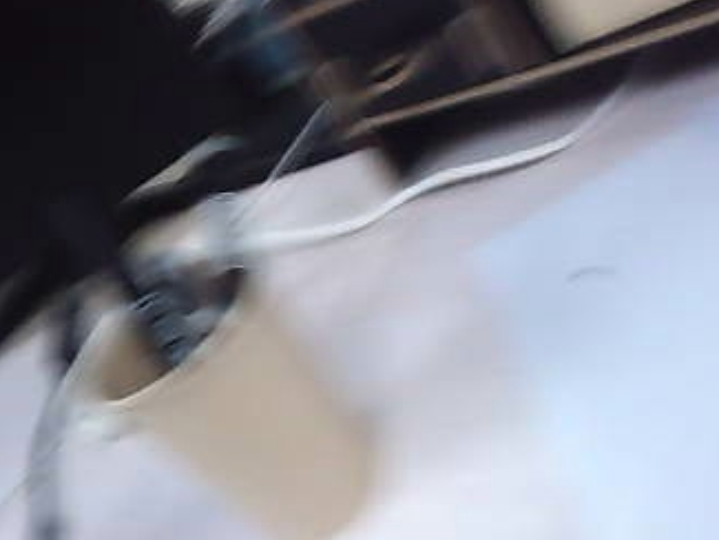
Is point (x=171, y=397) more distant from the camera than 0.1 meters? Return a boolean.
true
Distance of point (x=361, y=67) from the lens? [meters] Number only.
0.489
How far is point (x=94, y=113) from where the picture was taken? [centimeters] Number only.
62.3
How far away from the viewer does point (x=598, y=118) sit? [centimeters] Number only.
47.2
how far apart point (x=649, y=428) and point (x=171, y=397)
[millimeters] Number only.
147
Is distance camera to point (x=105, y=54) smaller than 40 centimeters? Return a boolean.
false
